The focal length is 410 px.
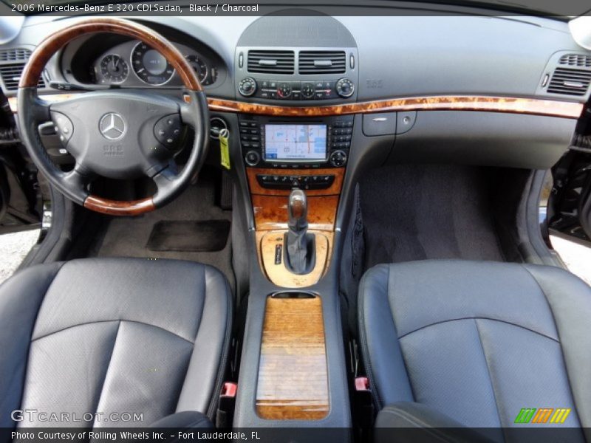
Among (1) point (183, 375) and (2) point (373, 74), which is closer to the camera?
(1) point (183, 375)

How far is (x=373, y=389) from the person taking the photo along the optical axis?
998 millimetres

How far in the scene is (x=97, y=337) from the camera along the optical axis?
1138mm

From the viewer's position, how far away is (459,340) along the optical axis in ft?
3.67

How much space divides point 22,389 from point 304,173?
3.54 ft

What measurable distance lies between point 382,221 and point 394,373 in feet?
4.04

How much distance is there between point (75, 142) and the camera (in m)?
1.25

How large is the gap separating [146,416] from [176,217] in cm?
134

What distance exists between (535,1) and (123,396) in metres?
1.80

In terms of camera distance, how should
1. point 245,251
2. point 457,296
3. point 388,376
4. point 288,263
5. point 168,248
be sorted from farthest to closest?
point 168,248
point 245,251
point 288,263
point 457,296
point 388,376

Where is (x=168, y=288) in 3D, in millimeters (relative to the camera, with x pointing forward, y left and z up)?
(1257, 384, -203)

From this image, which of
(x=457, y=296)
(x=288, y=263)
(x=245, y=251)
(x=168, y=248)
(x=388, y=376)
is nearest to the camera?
(x=388, y=376)

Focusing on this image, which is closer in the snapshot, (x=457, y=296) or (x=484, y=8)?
(x=457, y=296)

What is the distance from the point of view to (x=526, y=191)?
192 cm

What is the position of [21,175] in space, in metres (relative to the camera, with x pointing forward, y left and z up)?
(1.83, 1.22, 0.20)

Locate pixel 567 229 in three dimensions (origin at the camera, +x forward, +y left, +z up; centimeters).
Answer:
(203, -133, -4)

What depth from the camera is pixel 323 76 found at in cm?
138

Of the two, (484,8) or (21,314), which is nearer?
(21,314)

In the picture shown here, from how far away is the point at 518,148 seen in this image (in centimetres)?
164

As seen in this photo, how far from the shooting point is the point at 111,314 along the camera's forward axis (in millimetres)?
1187

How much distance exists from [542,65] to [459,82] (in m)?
0.29

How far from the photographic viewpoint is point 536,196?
6.27ft

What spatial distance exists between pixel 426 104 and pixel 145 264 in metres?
1.14
